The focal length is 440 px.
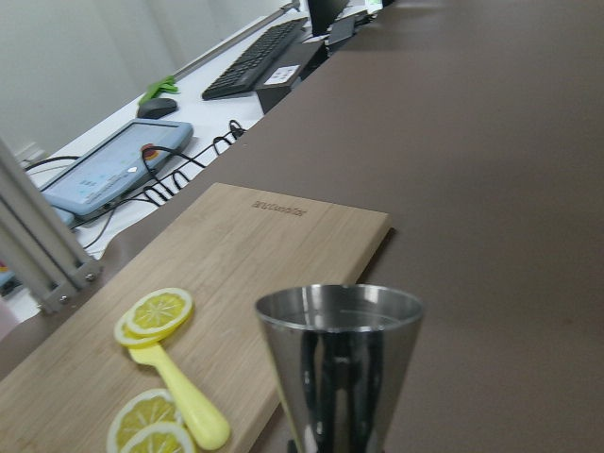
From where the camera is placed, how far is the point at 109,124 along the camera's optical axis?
46.97 inches

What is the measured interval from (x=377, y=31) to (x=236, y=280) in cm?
65.5

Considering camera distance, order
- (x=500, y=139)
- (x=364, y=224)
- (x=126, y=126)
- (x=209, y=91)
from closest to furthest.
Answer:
1. (x=364, y=224)
2. (x=500, y=139)
3. (x=126, y=126)
4. (x=209, y=91)

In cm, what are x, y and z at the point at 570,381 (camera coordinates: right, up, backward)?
(17.0, -9.7, -27.7)

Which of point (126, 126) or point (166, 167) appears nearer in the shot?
point (166, 167)

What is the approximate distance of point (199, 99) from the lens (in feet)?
3.752

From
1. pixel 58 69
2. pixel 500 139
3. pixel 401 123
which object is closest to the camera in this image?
pixel 500 139

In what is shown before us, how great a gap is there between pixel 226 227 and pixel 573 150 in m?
0.364

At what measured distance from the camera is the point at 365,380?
0.113 m

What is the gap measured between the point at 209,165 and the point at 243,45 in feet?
3.072

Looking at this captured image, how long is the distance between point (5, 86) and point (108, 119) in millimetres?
1279

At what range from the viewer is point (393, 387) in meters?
0.121

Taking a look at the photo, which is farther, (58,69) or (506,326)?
(58,69)

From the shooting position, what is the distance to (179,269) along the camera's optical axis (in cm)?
43.9

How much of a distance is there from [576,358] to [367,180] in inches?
10.75

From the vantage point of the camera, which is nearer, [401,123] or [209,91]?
[401,123]

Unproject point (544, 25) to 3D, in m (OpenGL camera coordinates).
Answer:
(0.373, 0.314, -0.674)

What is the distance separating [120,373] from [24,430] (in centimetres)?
8.1

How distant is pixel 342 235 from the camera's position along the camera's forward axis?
1.359ft

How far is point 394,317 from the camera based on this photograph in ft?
0.472

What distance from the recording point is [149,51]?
245.8 cm

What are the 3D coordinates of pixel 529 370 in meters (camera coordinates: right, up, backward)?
(0.150, -0.093, -0.289)

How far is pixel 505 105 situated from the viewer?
1.761 feet
